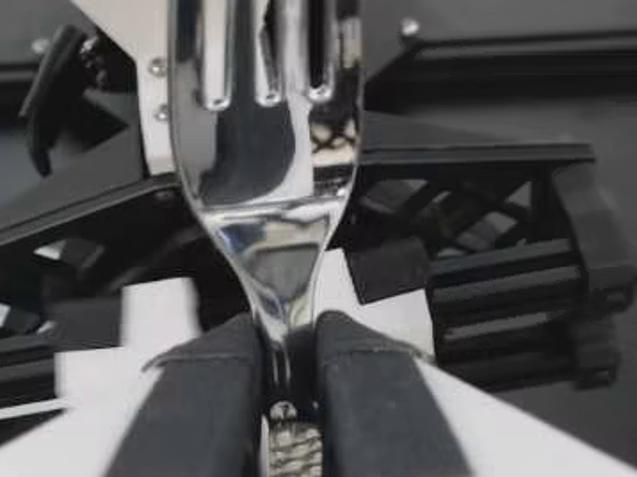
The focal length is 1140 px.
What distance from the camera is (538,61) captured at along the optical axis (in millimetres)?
535

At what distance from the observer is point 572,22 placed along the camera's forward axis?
1.821ft

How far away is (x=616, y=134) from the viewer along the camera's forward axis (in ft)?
1.734

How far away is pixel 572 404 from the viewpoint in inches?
17.54

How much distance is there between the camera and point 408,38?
1.753 ft

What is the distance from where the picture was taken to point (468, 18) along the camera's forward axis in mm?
559

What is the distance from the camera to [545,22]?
556 millimetres
